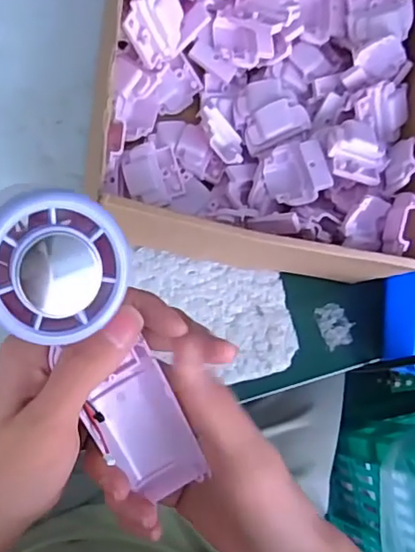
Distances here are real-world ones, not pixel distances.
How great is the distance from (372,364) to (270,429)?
19.7 cm

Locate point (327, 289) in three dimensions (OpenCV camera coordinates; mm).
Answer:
(80, 14, 402)

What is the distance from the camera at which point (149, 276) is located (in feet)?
1.188

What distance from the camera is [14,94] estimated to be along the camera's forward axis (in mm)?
355

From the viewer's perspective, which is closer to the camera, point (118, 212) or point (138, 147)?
point (118, 212)

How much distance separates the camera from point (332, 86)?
0.385 metres

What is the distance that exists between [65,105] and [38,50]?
0.120ft

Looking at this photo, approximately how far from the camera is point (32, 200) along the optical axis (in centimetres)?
18.8

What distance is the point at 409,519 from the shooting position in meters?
0.562

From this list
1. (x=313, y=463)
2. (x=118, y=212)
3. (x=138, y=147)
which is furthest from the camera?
(x=313, y=463)

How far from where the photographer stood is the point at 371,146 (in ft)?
1.190

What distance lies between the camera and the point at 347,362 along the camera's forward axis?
1.327 ft

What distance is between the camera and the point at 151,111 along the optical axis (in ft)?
1.189

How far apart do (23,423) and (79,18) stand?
0.879ft

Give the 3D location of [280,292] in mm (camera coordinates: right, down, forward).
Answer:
(46, 15, 387)

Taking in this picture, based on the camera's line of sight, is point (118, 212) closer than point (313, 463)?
Yes

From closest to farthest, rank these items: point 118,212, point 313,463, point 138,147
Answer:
point 118,212
point 138,147
point 313,463

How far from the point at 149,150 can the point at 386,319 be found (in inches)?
7.90

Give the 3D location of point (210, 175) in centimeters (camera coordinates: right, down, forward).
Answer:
(-0.2, -5.8, 36.6)

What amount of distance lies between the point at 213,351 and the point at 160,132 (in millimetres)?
178

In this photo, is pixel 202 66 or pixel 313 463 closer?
pixel 202 66

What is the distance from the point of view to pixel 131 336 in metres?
0.221

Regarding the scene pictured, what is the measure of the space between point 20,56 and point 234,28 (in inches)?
5.24
